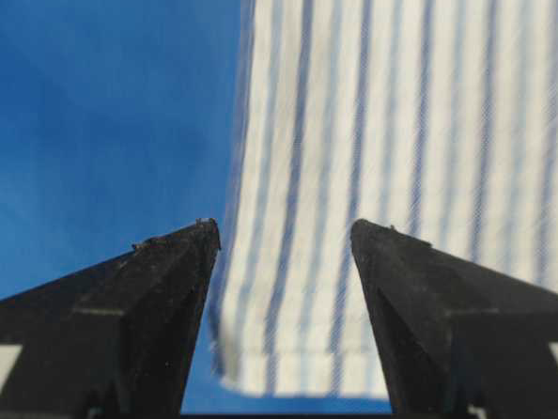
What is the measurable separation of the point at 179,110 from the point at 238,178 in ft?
0.14

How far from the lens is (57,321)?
0.08 m

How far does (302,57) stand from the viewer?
11.17 inches

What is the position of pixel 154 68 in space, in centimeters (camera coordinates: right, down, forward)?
(-6.0, -6.8, 29.6)

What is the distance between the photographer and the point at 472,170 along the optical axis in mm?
264

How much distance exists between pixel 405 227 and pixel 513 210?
0.150 ft

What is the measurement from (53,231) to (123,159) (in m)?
0.05

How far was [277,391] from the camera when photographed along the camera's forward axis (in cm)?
26.2

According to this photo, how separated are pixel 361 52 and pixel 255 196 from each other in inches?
3.23

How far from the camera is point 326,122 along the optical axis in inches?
10.93

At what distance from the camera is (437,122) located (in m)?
0.27

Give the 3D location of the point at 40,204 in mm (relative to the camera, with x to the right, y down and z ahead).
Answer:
(-115, -2, 296)

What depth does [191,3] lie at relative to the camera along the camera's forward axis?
11.71 inches

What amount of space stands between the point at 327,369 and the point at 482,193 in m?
0.10

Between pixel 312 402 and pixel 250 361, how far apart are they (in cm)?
3.2

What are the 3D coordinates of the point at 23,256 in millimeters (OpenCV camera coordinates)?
(-122, 22, 292)

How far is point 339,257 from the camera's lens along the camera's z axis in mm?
267

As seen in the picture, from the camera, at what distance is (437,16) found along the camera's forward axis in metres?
0.28
